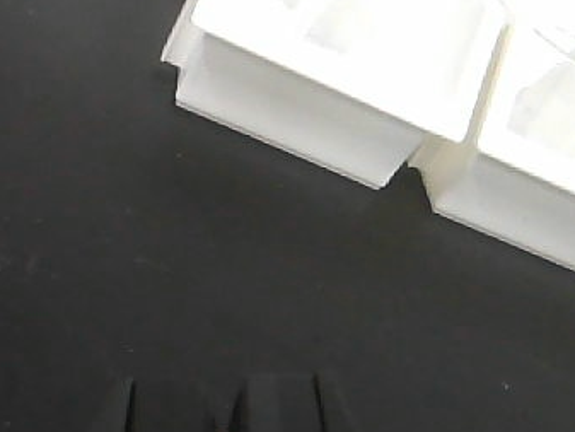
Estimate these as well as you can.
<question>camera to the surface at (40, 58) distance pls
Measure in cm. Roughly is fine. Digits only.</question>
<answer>41</answer>
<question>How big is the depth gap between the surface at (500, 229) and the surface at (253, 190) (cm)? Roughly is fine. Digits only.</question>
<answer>8</answer>
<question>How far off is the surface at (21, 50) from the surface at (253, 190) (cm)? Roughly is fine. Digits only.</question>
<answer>13</answer>
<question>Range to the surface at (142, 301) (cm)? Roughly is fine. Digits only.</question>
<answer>31</answer>
